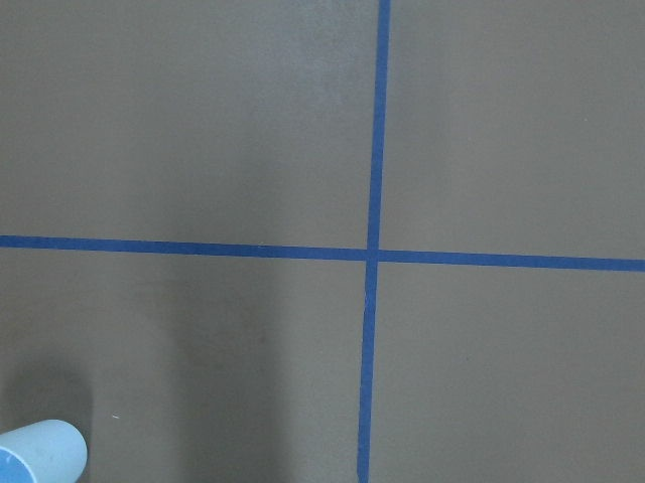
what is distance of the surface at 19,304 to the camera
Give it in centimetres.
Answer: 39.1 cm
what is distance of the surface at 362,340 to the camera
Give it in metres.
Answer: 0.390 m
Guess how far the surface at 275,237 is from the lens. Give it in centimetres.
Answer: 39.3 cm
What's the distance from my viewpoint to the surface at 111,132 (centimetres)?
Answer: 39.7 cm
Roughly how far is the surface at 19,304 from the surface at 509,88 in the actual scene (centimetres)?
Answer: 45.5 cm
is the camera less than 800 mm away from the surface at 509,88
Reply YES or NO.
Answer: YES
